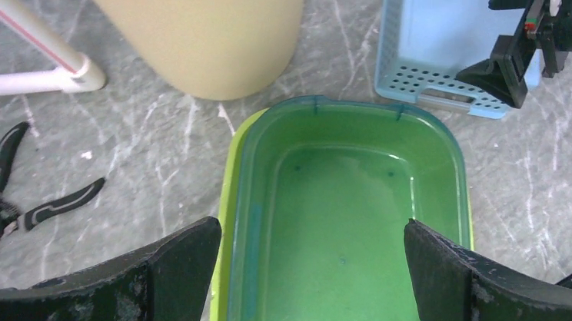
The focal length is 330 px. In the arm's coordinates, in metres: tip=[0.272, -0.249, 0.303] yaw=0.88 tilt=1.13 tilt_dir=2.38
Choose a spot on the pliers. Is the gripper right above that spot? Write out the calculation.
Pliers: at (16, 220)
Spot straight below the gripper: (286, 251)
Error right in the picture ≈ -0.323 m
Error up in the picture ≈ 0.029 m
Picture right, in the arm's axes = (cos(yaw), sin(yaw)) = (cos(0.88), sin(0.88)) = (0.637, 0.771)
Picture up, in the arm's axes = (-sin(yaw), cos(yaw)) = (-0.771, 0.637)
Move = error right × picture right + error up × picture up = -0.323 × (0.637, 0.771) + 0.029 × (-0.771, 0.637) = (-0.228, -0.231) m
New position = tip + move = (0.272, -0.249) + (-0.228, -0.231) = (0.044, -0.480) m
Distance to move = √((-0.228)² + (-0.231)²) = 0.325 m
Lined up (within 0.02 m)? 0.325 ≥ 0.02, so no
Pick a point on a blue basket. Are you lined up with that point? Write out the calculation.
Blue basket: at (439, 33)
Spot straight below the gripper: (286, 251)
Error right in the picture ≈ 0.179 m
Error up in the picture ≈ 0.271 m
Picture right, in the arm's axes = (cos(yaw), sin(yaw)) = (cos(0.88), sin(0.88)) = (0.637, 0.771)
Picture up, in the arm's axes = (-sin(yaw), cos(yaw)) = (-0.771, 0.637)
Move = error right × picture right + error up × picture up = 0.179 × (0.637, 0.771) + 0.271 × (-0.771, 0.637) = (-0.095, 0.311) m
New position = tip + move = (0.272, -0.249) + (-0.095, 0.311) = (0.177, 0.062) m
Distance to move = √((-0.095)² + 0.311²) = 0.325 m
Lined up (within 0.02 m)? 0.325 ≥ 0.02, so no
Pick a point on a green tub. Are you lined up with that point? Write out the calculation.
Green tub: at (344, 167)
Spot straight below the gripper: (286, 251)
Error right in the picture ≈ 0.075 m
Error up in the picture ≈ 0.112 m
Picture right, in the arm's axes = (cos(yaw), sin(yaw)) = (cos(0.88), sin(0.88)) = (0.637, 0.771)
Picture up, in the arm's axes = (-sin(yaw), cos(yaw)) = (-0.771, 0.637)
Move = error right × picture right + error up × picture up = 0.075 × (0.637, 0.771) + 0.112 × (-0.771, 0.637) = (-0.039, 0.129) m
New position = tip + move = (0.272, -0.249) + (-0.039, 0.129) = (0.233, -0.120) m
Distance to move = √((-0.039)² + 0.129²) = 0.135 m
Lined up (within 0.02 m)? 0.135 ≥ 0.02, so no
